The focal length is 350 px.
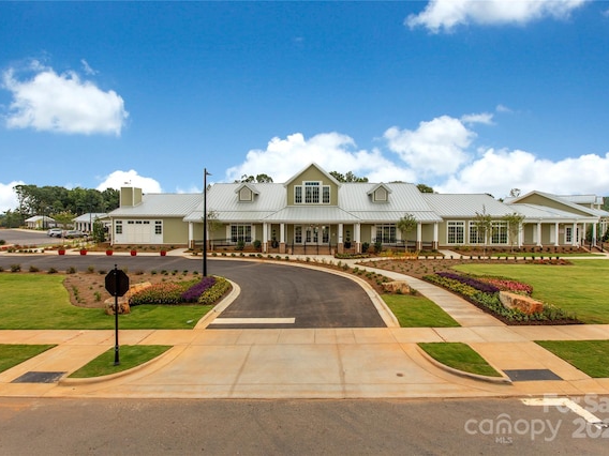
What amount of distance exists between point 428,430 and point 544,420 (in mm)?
2384

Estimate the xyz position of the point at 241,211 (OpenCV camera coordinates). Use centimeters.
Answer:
(-702, -184, 3951)

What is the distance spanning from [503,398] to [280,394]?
15.9ft

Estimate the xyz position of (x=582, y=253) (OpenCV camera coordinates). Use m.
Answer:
(28.12, 2.56, 34.98)

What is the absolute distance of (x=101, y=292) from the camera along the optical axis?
18.1 m

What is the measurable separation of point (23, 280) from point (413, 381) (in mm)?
24199

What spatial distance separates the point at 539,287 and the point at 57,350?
70.2ft

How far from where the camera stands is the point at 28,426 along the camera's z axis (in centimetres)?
678

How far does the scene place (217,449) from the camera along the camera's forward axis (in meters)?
5.96

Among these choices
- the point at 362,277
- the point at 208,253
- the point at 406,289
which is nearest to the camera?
the point at 406,289

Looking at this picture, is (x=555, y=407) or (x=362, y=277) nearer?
(x=555, y=407)

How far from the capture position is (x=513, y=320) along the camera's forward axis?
41.8 feet

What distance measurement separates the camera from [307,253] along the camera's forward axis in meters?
34.7

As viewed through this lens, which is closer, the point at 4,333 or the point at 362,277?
the point at 4,333

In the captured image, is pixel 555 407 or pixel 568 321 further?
pixel 568 321

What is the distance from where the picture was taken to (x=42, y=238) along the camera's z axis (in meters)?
64.1

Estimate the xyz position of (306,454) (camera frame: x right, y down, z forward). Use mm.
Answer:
(28, 3724, 5764)

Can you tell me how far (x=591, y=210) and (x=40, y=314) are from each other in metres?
54.0

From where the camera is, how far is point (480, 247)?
37496mm

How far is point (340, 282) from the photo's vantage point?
2081 cm

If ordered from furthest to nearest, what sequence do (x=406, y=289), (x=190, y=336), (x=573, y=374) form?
1. (x=406, y=289)
2. (x=190, y=336)
3. (x=573, y=374)

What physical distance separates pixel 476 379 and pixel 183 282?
627 inches

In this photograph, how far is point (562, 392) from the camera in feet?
25.2
